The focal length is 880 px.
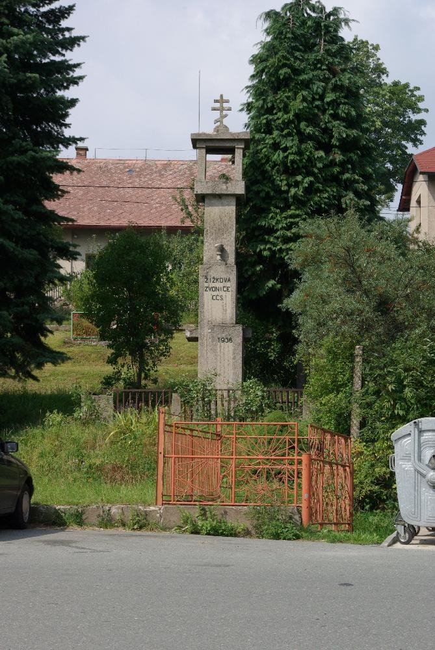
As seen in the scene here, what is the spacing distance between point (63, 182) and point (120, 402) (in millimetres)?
26440

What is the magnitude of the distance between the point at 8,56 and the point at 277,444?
10.9 meters

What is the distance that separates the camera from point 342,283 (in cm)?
1641

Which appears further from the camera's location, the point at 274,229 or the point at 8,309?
the point at 274,229

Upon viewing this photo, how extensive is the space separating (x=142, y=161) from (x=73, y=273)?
1561cm

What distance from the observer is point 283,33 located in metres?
24.2

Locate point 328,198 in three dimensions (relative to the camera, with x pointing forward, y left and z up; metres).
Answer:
(23.42, -2.96, 3.38)

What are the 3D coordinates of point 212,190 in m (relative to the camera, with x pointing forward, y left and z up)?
(21.30, 0.11, 3.27)

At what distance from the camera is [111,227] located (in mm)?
39219

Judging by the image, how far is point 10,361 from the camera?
1908 cm

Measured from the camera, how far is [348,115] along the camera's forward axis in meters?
24.0

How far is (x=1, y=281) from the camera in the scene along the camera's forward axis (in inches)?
743

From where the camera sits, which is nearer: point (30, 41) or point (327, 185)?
point (30, 41)

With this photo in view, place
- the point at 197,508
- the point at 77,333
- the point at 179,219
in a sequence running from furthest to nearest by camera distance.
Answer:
the point at 179,219 → the point at 77,333 → the point at 197,508

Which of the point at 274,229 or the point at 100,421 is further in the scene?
the point at 274,229

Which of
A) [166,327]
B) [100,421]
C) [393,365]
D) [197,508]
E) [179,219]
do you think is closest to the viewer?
[197,508]

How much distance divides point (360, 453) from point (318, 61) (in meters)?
13.7

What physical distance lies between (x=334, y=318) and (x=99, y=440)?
16.7ft

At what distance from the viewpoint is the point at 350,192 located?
23.4 m

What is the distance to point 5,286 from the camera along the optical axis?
18.9 metres

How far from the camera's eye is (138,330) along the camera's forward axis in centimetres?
2120

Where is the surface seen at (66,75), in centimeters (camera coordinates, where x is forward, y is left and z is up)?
(1978, 341, 563)

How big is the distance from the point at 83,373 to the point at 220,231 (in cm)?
659
